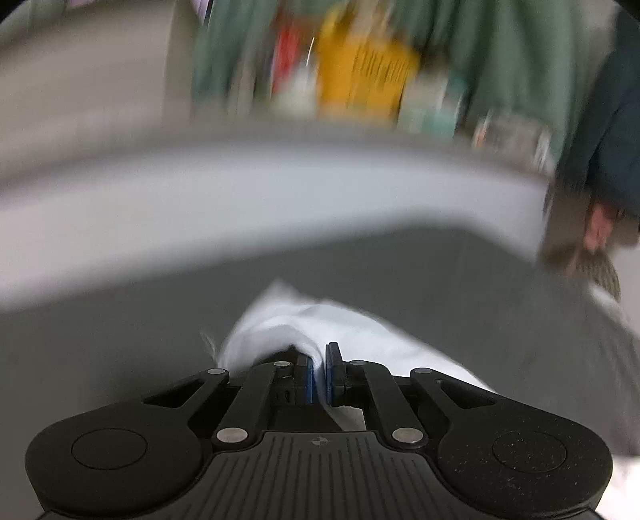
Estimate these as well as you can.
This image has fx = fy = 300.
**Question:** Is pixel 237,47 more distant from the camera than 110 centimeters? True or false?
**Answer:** False.

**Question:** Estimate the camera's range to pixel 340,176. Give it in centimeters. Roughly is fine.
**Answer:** 47 centimeters.

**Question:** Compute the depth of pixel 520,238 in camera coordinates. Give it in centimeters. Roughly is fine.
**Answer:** 103 centimeters.

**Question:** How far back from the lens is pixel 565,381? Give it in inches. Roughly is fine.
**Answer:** 10 inches.

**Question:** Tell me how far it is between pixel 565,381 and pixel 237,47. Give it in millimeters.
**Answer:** 1127 millimeters.

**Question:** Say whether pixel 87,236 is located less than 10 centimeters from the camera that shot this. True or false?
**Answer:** False.

